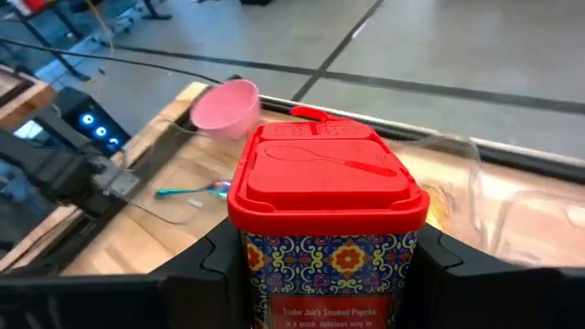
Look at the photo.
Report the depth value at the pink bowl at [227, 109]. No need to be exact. ~67 cm
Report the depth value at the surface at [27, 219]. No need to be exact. ~207 cm
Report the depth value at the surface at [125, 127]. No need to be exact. ~262 cm
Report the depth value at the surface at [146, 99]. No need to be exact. ~284 cm
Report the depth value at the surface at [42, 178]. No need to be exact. ~49 cm
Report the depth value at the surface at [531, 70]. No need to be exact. ~165 cm
